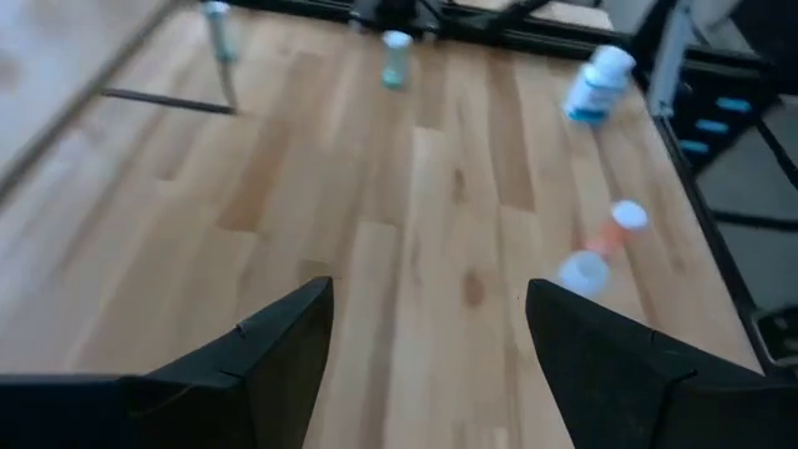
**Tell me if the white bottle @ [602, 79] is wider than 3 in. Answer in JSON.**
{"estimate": false}

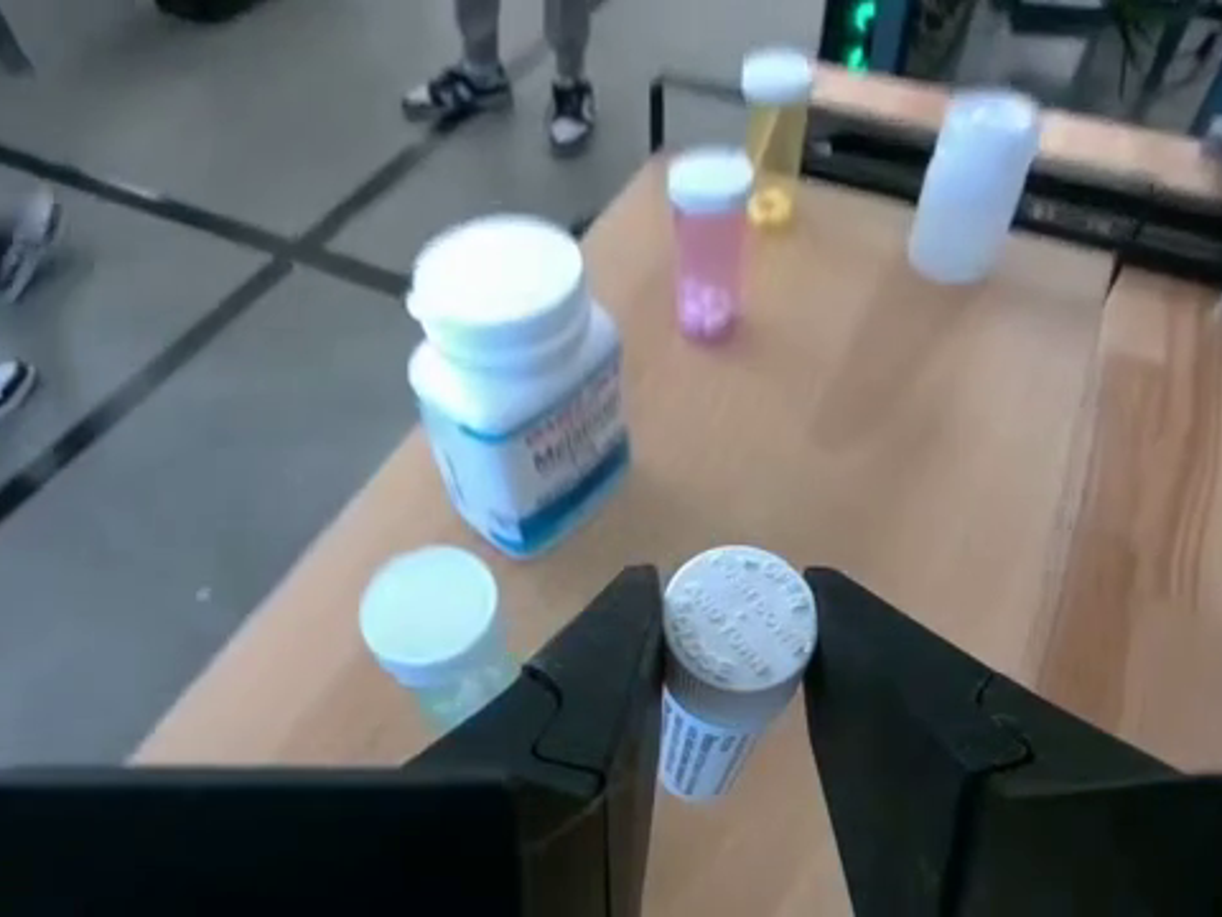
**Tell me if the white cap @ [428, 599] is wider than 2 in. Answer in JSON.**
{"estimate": false}

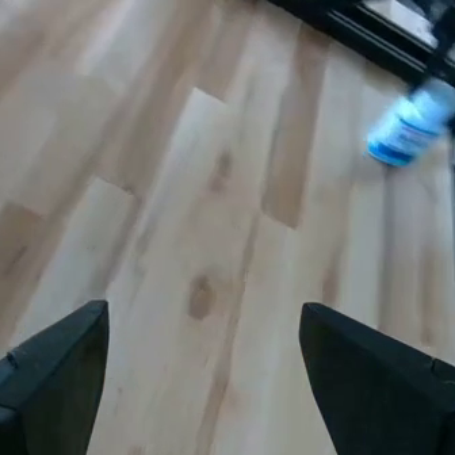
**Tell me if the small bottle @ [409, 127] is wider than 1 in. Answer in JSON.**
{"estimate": true}

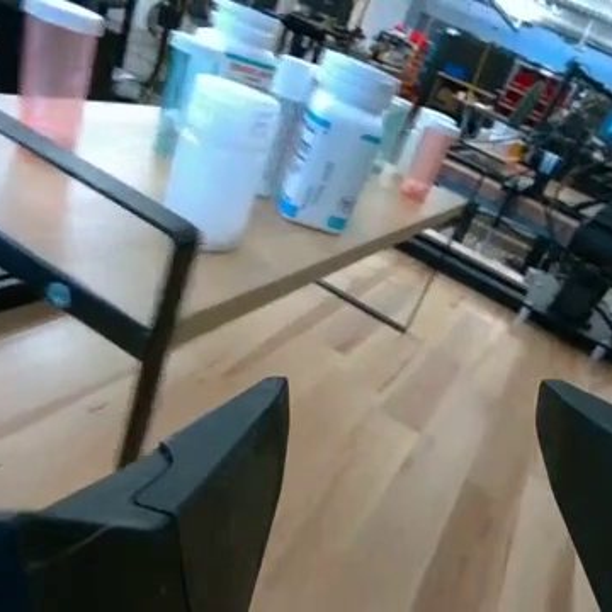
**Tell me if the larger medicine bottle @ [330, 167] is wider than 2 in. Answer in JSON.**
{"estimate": false}

